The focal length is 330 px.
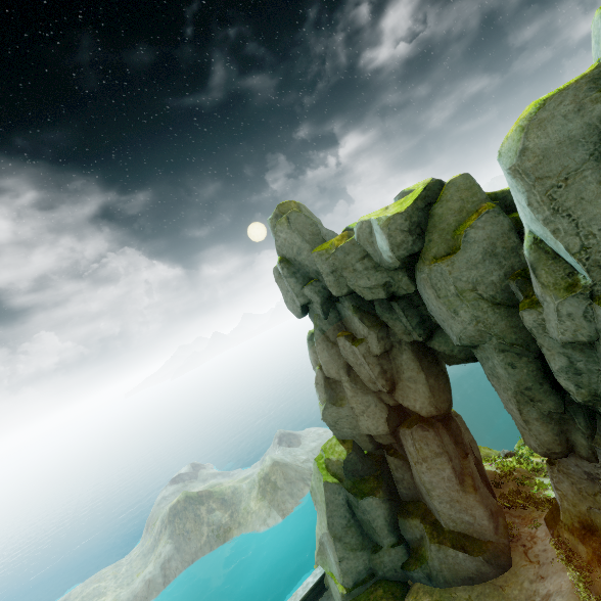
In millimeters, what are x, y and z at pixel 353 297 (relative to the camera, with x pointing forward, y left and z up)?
(15574, -2494, 128)

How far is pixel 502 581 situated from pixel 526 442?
795cm

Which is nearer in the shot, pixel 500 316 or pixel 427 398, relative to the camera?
pixel 500 316

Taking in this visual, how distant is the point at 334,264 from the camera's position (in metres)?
13.7

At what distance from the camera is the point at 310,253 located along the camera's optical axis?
55.1 ft

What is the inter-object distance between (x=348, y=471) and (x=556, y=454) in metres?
10.9

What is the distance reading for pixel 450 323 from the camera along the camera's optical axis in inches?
407

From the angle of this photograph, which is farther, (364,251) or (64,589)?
(64,589)

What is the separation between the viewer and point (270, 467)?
5052 centimetres

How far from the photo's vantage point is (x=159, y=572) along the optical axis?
142 feet

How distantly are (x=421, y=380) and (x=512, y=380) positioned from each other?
5671 millimetres

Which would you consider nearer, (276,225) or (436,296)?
(436,296)

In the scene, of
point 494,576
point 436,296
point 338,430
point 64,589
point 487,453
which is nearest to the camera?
point 436,296

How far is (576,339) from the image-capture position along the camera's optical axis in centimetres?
722

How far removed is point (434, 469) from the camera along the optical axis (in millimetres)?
16013

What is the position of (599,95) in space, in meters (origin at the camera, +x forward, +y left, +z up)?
(6.11, -5.49, 3.77)

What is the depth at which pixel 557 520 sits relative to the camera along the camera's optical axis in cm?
1097

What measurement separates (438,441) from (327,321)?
7.92 m

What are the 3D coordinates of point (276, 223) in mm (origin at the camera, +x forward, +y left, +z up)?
(17555, 1295, 4155)

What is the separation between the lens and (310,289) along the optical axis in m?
17.0

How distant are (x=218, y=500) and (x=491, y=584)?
45416 millimetres

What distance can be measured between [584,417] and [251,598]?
4431 cm

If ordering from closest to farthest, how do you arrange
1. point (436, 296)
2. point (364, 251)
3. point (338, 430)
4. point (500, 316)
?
point (500, 316), point (436, 296), point (364, 251), point (338, 430)
